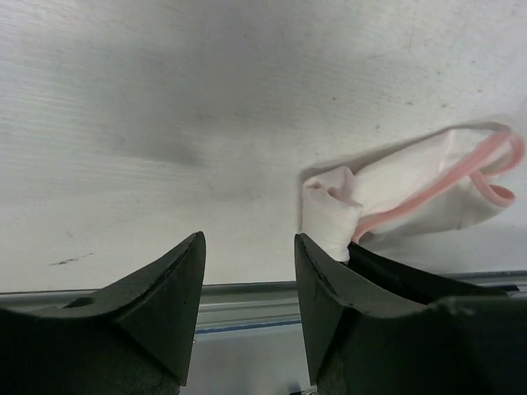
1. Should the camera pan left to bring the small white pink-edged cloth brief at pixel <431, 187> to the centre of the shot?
No.
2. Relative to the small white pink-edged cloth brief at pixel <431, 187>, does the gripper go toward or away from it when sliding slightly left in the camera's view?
Away from.
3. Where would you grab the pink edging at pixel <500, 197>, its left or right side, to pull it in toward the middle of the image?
Left.
